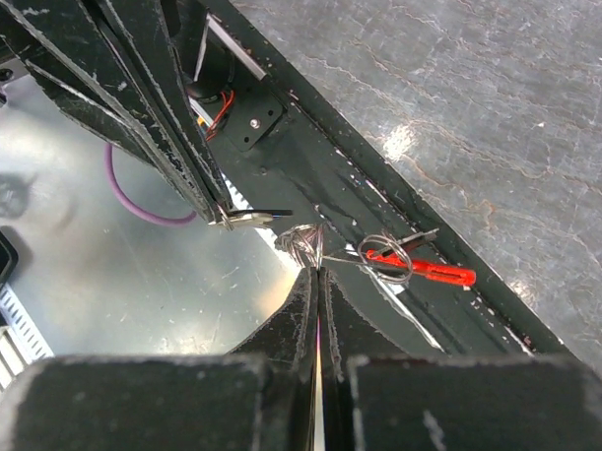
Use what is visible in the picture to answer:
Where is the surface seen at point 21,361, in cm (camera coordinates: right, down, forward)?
(-39.0, 19.1, 60.8)

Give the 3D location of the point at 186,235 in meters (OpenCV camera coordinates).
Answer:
(-0.135, 0.012, 0.513)

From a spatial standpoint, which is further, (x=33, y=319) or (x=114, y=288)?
(x=33, y=319)

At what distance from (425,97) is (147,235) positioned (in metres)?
0.362

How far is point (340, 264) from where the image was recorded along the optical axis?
0.442 metres

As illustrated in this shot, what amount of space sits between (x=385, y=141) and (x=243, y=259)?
0.203m

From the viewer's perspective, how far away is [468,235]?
0.401 metres

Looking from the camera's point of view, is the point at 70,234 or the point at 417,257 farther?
the point at 70,234

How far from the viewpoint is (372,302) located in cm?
42.9

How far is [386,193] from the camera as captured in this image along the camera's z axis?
432 mm

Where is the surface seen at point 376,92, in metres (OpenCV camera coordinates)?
(0.079, -0.138, 0.436)

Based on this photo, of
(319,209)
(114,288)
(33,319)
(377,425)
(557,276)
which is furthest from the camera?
(33,319)

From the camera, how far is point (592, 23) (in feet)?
1.197

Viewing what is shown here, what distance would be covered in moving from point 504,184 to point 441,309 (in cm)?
13.4

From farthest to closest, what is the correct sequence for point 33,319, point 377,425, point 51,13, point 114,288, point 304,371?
point 33,319
point 114,288
point 51,13
point 304,371
point 377,425

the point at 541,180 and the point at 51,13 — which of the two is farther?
the point at 541,180

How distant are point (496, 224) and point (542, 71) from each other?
147 millimetres

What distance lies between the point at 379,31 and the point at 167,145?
36.9 cm

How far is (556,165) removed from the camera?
37.4 centimetres

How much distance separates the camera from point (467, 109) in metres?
0.403

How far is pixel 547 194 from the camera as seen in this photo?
376mm

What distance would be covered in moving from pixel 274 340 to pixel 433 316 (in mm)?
357

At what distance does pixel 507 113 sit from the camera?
38.9 centimetres
